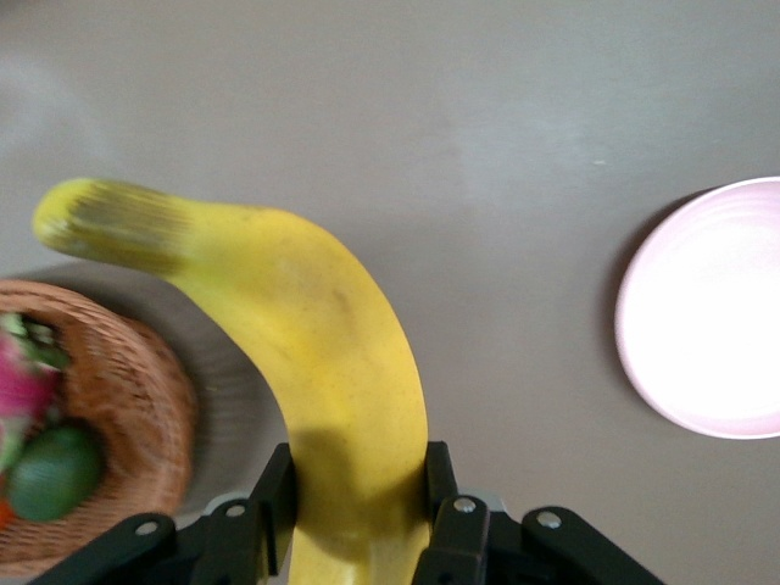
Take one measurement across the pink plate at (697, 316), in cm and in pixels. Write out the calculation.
Real size ≈ 18.1 cm
Edge pixels: (697, 198), (697, 432)
Size in the image = 432 − 198 = 234 px
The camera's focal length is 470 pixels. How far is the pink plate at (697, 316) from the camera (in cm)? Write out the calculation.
Depth = focal length × real size / size in the image = 470 × 18.1 / 234 = 36.4 cm
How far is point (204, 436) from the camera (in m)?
0.426
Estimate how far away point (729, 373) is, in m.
0.366
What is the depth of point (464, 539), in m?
0.100
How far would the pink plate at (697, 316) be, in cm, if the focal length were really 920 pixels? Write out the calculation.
Depth = focal length × real size / size in the image = 920 × 18.1 / 234 = 71.2 cm
